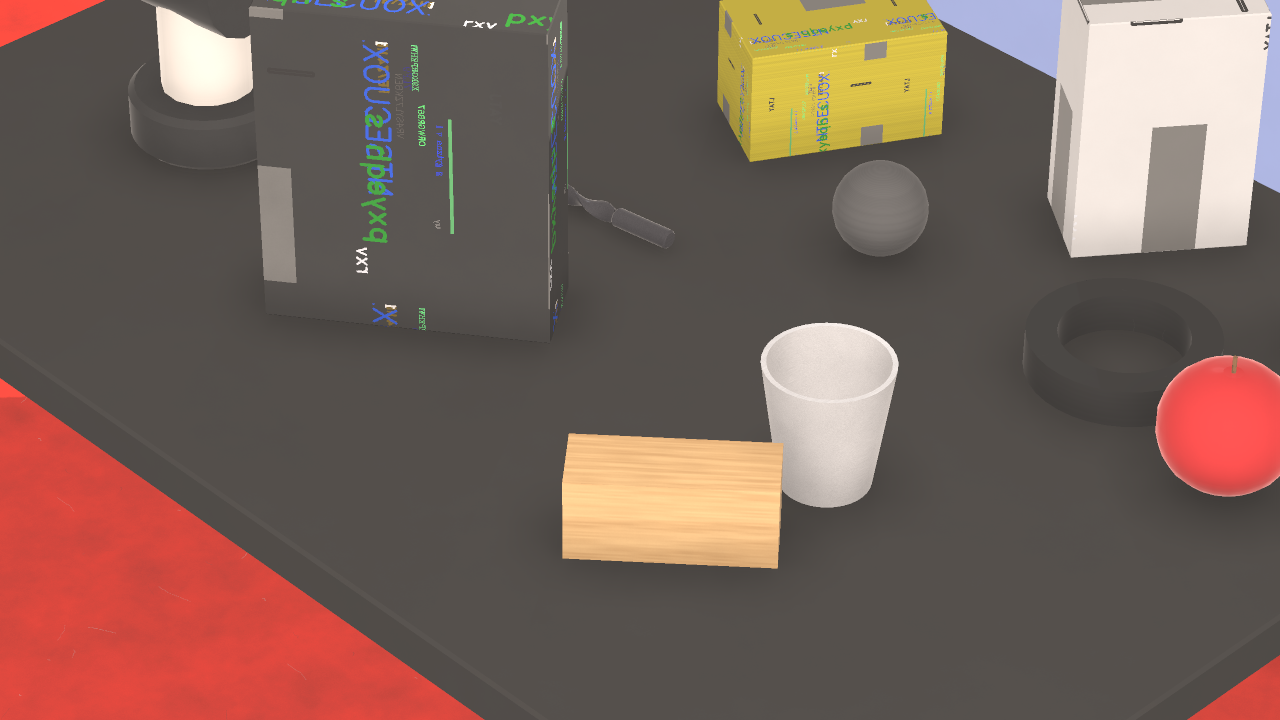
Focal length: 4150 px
Q: If I'm looking through this camera, how far away is the box at (829, 73), in centimetres?
A: 251 cm or so.
Q: What distance separates point (951, 48) from the camera, in centimetres?
A: Approximately 265 cm.
Q: Is the block at (672, 500) nearer the camera than point (1262, 138) is? (yes/no)
A: yes
Q: Could you estimate how far the cup at (828, 408) is from the camera, in centimetres?
A: It's 220 cm away.
Q: What distance is point (942, 7) from the camera at, in centimetres?
A: Maybe 320 cm.
